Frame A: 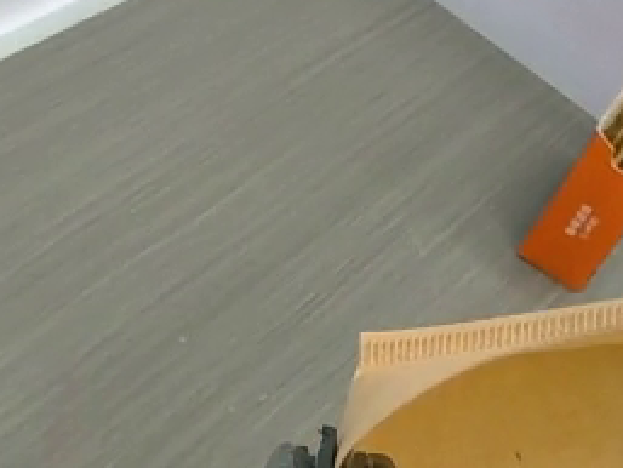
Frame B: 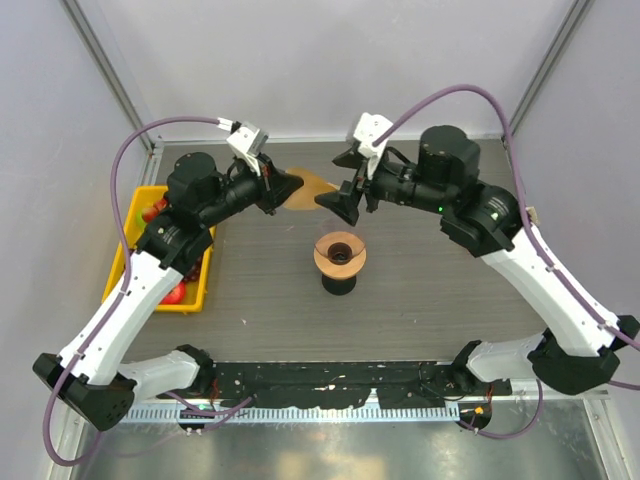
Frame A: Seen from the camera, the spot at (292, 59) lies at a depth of 0.800 m.
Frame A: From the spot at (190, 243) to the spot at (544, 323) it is 0.527 m.
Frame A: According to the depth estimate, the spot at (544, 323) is 0.143 m from the camera.
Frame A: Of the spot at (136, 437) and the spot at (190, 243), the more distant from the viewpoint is the spot at (190, 243).
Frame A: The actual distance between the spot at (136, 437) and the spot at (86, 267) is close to 0.128 m.
